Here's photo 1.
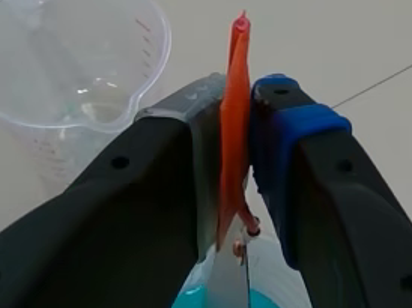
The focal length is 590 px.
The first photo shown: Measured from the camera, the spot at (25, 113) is 34.4 cm away.
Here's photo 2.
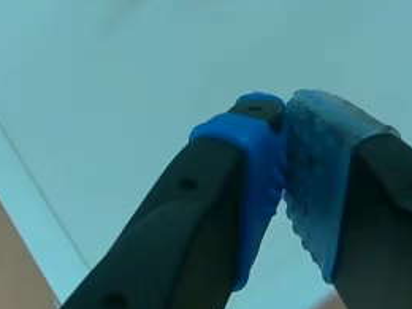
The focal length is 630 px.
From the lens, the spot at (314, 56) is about 28.3 cm away.
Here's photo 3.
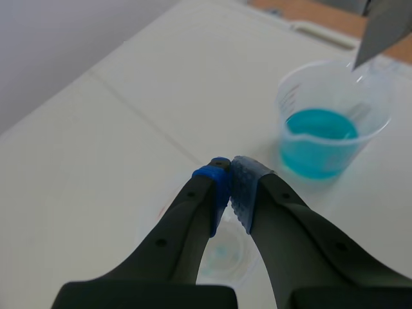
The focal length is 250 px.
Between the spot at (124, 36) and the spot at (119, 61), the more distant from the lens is the spot at (124, 36).
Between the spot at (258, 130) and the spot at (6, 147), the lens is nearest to the spot at (258, 130).
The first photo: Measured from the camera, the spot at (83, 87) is 37.2 cm away.
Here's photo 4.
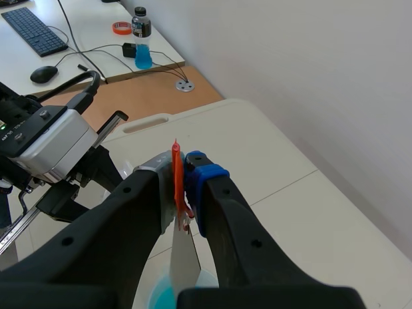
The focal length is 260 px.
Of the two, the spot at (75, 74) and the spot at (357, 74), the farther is the spot at (75, 74).
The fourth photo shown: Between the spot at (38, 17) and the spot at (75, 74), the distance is 47.7 cm.
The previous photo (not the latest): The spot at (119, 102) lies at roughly 39.1 cm from the camera.
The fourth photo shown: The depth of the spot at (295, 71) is 68.0 cm.
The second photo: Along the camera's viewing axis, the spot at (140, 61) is 30.8 cm out.
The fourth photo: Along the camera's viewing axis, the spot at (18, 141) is 18.2 cm out.
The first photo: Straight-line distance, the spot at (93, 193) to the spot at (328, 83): 31.5 cm.
